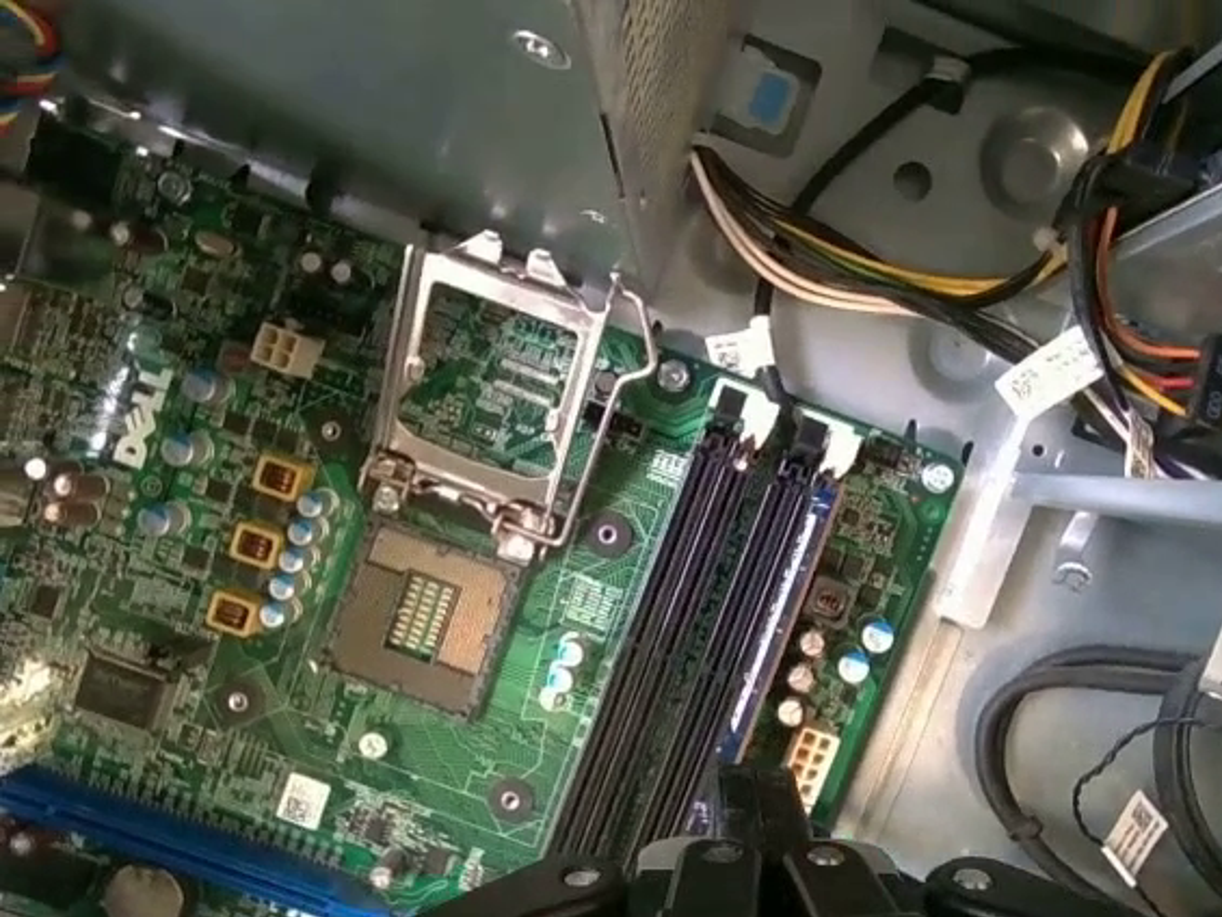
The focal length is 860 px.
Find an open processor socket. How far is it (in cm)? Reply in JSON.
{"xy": [442, 606], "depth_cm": 22.0}
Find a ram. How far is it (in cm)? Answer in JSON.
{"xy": [792, 565], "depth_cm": 19.7}
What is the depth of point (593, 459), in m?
0.206
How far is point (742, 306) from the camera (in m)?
0.224
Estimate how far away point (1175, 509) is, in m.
0.147
